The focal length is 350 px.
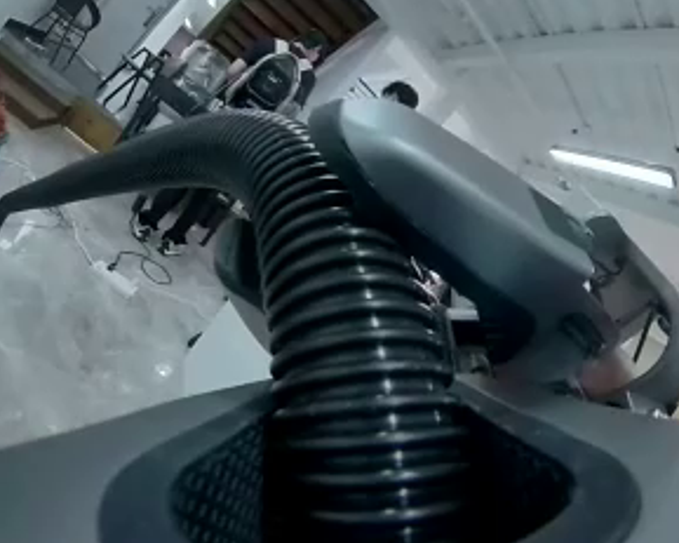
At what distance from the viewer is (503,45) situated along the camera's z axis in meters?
2.355

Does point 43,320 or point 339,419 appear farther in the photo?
point 43,320

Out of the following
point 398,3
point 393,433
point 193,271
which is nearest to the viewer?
point 393,433

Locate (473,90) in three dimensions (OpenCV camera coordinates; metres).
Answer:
(1.463, -1.945, 3.369)

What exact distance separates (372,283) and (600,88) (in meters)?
3.106

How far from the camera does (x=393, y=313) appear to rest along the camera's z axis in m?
0.084

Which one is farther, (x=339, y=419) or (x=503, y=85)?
(x=503, y=85)

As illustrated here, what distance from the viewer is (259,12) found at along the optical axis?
3.430m

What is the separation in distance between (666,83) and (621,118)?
0.631 meters

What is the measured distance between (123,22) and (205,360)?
172.71 inches

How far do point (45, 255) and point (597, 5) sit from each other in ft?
10.529

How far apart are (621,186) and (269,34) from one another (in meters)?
4.405

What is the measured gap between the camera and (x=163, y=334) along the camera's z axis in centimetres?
152.8

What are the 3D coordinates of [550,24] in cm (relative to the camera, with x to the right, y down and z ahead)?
(151.2, -171.3, 188.4)

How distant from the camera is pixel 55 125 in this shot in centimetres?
223.2

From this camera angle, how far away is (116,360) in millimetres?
1197

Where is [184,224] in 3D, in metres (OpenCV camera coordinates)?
(-1.060, -0.297, 2.325)

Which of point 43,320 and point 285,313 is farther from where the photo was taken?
point 43,320

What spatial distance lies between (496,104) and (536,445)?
162.39 inches

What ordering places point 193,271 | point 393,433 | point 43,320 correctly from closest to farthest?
1. point 393,433
2. point 43,320
3. point 193,271

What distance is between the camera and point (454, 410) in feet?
0.264

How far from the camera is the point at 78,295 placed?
1283 millimetres

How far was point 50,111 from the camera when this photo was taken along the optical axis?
207.5 centimetres
